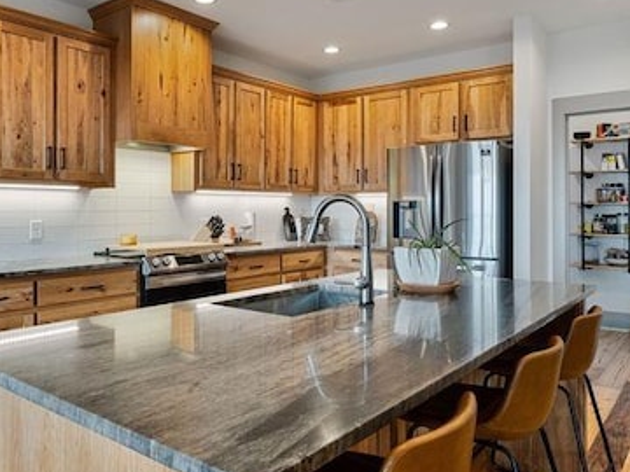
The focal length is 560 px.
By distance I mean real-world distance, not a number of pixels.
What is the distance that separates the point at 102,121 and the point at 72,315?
4.30ft

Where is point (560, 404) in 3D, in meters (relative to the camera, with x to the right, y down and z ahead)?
(1.05, 0.72, 2.57)

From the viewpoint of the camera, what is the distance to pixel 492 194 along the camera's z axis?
14.5ft

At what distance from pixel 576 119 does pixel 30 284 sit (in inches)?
221

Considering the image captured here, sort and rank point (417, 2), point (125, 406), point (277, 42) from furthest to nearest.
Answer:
point (277, 42), point (417, 2), point (125, 406)

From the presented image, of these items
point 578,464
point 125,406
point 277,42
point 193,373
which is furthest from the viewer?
point 277,42

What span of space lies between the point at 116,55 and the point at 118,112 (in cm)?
39

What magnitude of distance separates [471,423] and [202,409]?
0.53 meters

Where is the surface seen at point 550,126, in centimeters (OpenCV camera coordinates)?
(196, -93, 488)

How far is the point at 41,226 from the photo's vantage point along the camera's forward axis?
3513 mm

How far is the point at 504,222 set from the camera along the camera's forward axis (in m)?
4.48

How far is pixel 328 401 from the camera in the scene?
100 cm

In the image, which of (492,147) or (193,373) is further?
(492,147)

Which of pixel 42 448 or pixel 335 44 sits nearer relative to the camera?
pixel 42 448

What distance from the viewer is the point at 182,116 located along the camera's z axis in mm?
3937

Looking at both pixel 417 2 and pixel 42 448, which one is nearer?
pixel 42 448

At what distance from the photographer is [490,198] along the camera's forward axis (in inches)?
175

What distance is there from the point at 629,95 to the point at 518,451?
316 cm

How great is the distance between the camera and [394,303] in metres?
2.05

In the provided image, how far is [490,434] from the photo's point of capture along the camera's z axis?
1.61 metres

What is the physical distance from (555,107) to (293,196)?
8.25 ft

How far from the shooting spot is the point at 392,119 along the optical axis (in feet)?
17.2

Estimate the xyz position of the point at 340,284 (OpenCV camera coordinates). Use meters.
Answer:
(0.10, 0.20, 2.44)
